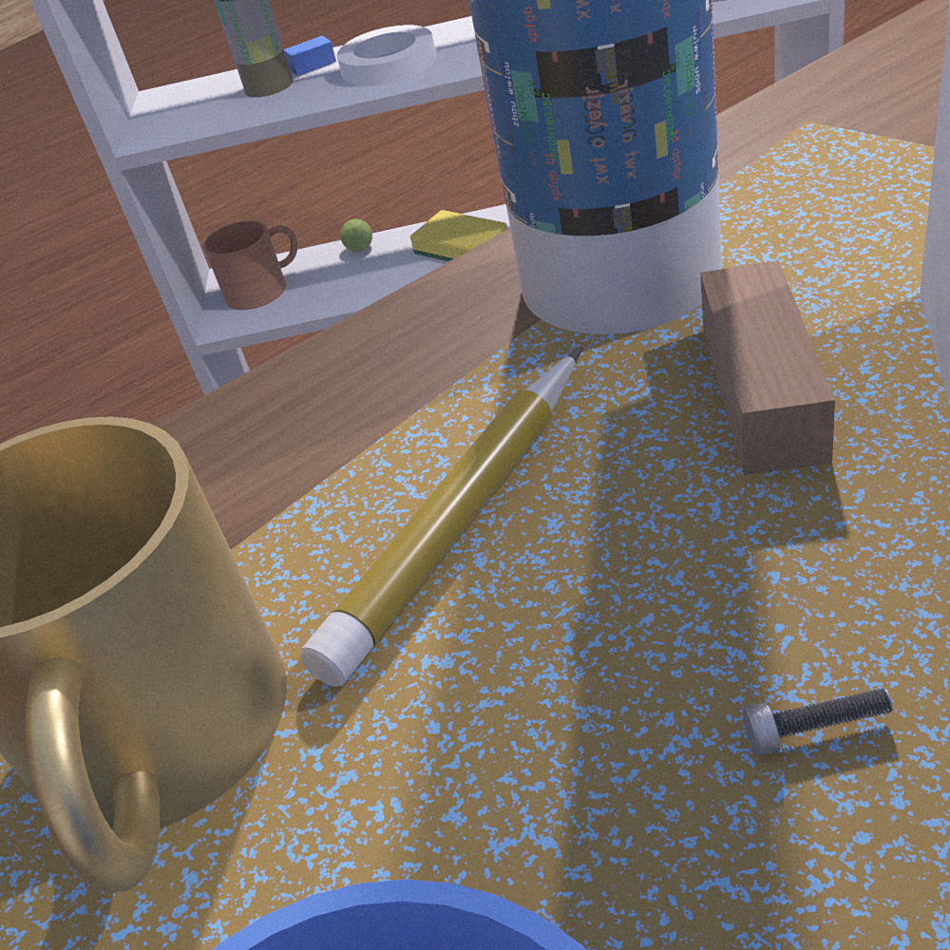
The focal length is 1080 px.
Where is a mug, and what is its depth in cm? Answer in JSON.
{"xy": [123, 643], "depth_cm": 23.1}
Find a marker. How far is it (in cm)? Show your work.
Location: (432, 530)
Edge pixels: (429, 495), (466, 526)
Size in pixels = √((466 − 429)² + (526 − 495)²) = 48 px
True size ≈ 1.4 cm
Depth = focal length × true size ÷ size in pixels = 1080 × 1.4 ÷ 48 = 31.5 cm
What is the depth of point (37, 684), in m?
0.218
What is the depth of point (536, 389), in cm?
34.9
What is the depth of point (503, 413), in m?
0.341
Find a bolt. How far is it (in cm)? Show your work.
Location: (809, 717)
Edge pixels: (747, 732), (890, 699)
Size in pixels = √((890 − 747)² + (732 − 699)²) = 147 px
True size ≈ 3.4 cm
Depth = focal length × true size ÷ size in pixels = 1080 × 3.4 ÷ 147 = 25.0 cm
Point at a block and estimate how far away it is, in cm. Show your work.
Location: (767, 370)
Edge pixels: (717, 381), (815, 354)
Size in pixels = √((815 − 717)² + (381 − 354)²) = 102 px
True size ≈ 3.2 cm
Depth = focal length × true size ÷ size in pixels = 1080 × 3.2 ÷ 102 = 33.9 cm
